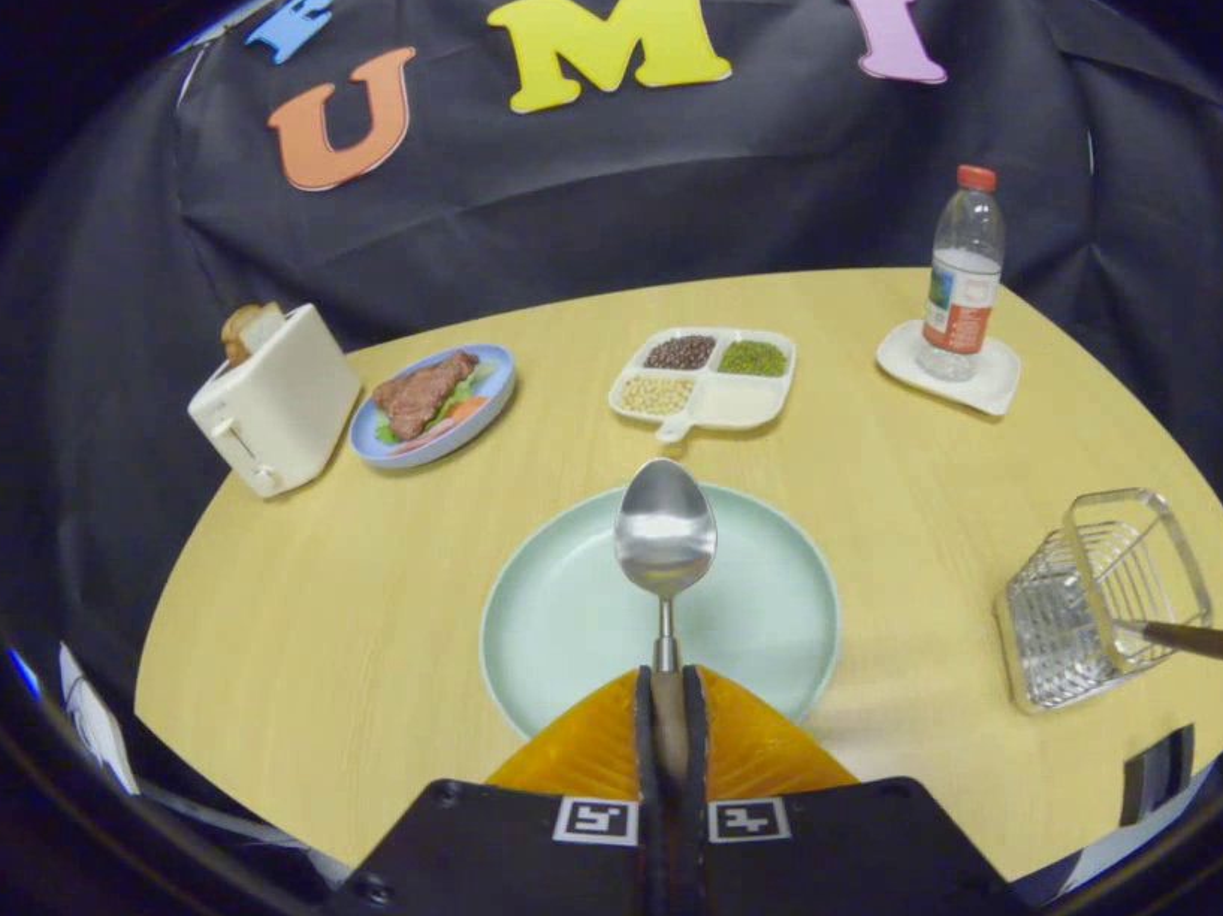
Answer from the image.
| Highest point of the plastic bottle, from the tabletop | 23cm |
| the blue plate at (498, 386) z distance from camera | 45cm |
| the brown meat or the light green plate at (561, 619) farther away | The brown meat |
